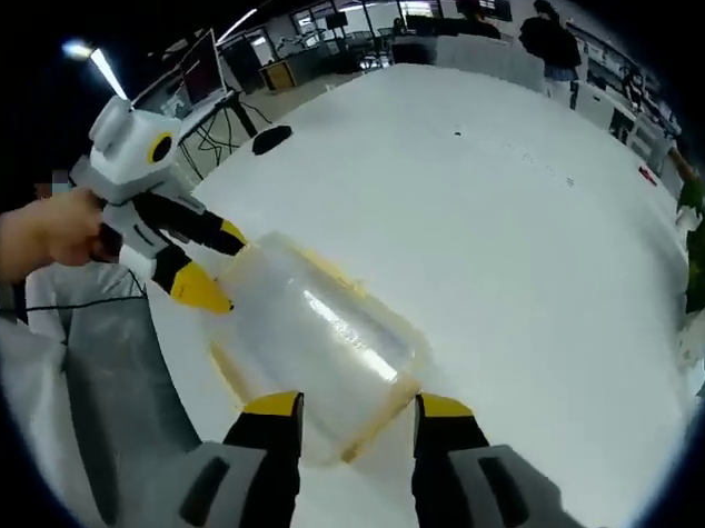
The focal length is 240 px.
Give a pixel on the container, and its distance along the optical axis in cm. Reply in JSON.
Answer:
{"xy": [319, 336], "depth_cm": 21.5}

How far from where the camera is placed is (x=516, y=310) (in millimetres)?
181

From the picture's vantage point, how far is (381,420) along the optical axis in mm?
162

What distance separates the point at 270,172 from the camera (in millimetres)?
400

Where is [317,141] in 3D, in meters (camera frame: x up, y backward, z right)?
(0.245, -0.418, -0.069)

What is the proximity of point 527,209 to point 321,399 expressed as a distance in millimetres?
321

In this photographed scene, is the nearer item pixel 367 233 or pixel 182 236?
pixel 182 236

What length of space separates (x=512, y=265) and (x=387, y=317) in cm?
14.4

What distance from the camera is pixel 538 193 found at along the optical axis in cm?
24.0

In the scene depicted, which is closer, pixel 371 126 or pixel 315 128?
pixel 371 126

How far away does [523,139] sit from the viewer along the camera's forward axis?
1.008ft

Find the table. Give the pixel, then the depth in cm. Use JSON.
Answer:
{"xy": [497, 219], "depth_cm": 23.6}

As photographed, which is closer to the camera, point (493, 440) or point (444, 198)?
point (493, 440)

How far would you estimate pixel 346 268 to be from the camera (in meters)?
0.250

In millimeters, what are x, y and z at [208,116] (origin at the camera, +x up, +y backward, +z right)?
(416, -458, -393)

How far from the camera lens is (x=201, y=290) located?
14.1 cm

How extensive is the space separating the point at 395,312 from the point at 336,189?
197 mm

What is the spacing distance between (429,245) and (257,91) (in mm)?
6807

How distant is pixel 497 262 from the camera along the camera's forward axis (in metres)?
0.210
